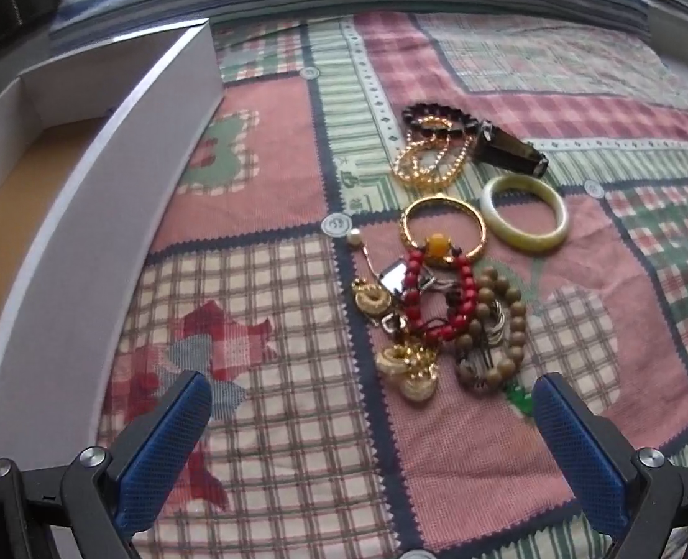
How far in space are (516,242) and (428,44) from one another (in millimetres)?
342

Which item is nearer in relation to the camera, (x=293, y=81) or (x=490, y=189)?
(x=490, y=189)

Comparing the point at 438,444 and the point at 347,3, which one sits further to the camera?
the point at 347,3

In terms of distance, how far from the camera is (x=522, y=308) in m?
0.236

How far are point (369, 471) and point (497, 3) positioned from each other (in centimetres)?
71.2

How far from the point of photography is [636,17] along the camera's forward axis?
19.55 inches

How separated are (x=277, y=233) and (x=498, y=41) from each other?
0.465 m

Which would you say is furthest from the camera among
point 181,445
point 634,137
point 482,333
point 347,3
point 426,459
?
point 347,3

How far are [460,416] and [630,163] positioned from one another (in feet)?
1.124

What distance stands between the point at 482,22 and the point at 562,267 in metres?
0.482

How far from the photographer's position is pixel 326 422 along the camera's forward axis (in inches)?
8.32

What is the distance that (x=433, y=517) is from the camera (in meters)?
0.176

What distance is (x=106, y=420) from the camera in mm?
209

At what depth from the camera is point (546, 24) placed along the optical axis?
49.9 centimetres

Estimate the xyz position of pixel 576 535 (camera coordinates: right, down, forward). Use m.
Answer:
(0.131, 0.152, 0.156)

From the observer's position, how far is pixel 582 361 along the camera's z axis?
8.63 inches

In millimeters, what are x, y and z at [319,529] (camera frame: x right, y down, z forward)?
(-15, 135, 176)

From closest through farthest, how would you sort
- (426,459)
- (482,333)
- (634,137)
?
(426,459), (482,333), (634,137)

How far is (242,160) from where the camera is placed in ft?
1.082

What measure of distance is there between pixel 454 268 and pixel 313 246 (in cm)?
10.2

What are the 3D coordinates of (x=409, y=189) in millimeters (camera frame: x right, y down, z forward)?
(53, -74, 308)

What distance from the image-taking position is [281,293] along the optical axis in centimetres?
25.8

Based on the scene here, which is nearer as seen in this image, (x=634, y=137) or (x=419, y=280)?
(x=419, y=280)
